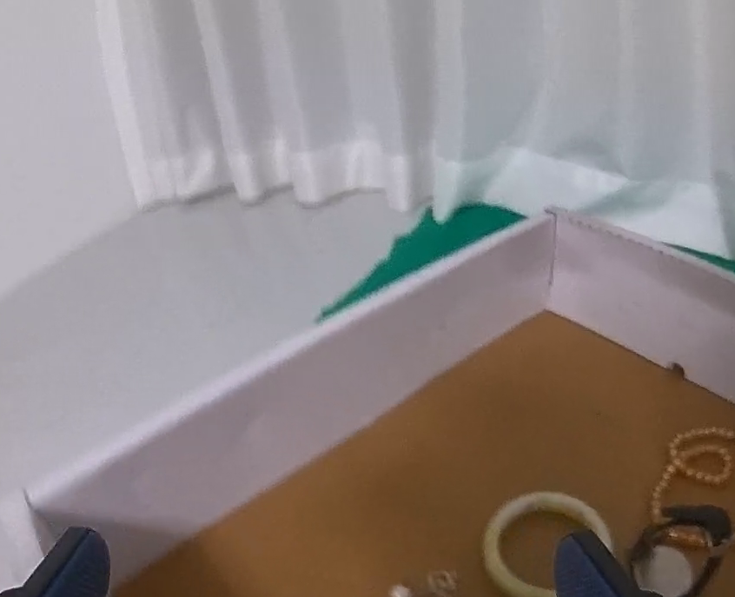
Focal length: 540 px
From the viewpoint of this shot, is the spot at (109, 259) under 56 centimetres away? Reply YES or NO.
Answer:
NO
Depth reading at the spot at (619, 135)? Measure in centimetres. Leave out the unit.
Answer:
57.5
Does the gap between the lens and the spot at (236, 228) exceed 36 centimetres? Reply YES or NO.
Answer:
YES
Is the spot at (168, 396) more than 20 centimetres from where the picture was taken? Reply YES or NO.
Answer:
YES
